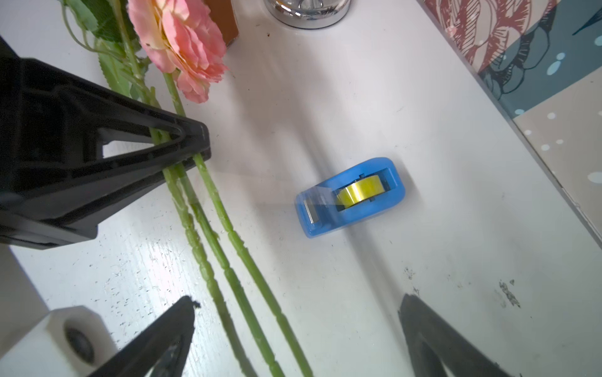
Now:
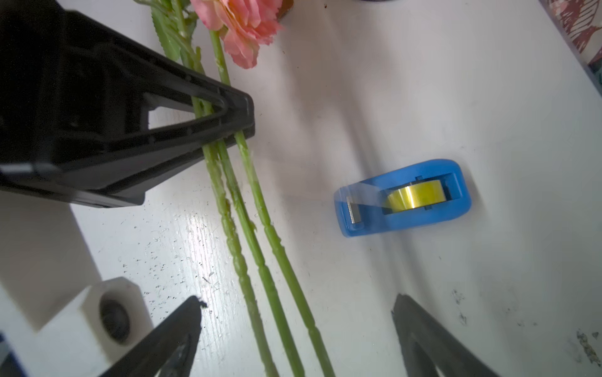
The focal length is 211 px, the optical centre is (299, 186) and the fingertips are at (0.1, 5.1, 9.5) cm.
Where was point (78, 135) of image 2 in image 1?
[41, 164]
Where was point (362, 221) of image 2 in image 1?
[320, 219]
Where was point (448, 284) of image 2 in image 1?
[401, 263]
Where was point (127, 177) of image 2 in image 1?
[87, 203]
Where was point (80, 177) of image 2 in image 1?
[38, 207]
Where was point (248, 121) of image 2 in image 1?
[204, 145]
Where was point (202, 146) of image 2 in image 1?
[162, 169]
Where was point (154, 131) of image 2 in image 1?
[115, 158]
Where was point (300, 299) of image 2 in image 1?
[267, 293]
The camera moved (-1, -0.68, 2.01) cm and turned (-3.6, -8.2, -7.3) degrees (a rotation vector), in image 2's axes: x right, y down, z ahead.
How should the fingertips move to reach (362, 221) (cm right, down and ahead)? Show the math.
Match in image 1: (320, 219)
Lens distortion: small
Without the rotation = (320, 219) rotated by (3.6, 8.2, 7.3) degrees = (347, 211)
Disparity in x = 347 - 362 = -15 px
Pixels from centre = 347 - 299 = 48 px
Depth = (focal length · move right - pixels from centre · move ahead) / disparity = (211 · (-1) - 48 · 2.01) / (-15) = (-211 - 96.48) / (-15) = -307.48 / (-15) = 20.5 cm
Right of the camera ≈ 6.2 cm
Down from the camera ≈ 3.2 cm
From the fingertips = (right, down, depth) - fingertips = (6.2, 3.2, 20.5) - (0.1, 5.1, 9.5) = (6.1, -1.9, 11.0) cm
Would closing now pinch that exact spot? no
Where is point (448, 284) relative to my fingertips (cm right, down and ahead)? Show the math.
Match in image 1: (401, 263)
Lens distortion: small
Without the rotation = (401, 263) rotated by (3.6, 8.2, 7.3) degrees = (427, 269)
Disparity in x = 427 - 448 = -21 px
Pixels from centre = 427 - 299 = 128 px
Depth = (focal length · move right - pixels from centre · move ahead) / disparity = (211 · (-1) - 128 · 2.01) / (-21) = (-211 - 257.28) / (-21) = -468.28 / (-21) = 22.3 cm
Right of the camera ≈ 15.8 cm
Down from the camera ≈ 9.7 cm
From the fingertips = (right, down, depth) - fingertips = (15.8, 9.7, 22.3) - (0.1, 5.1, 9.5) = (15.7, 4.6, 12.8) cm
Would closing now pinch that exact spot? no
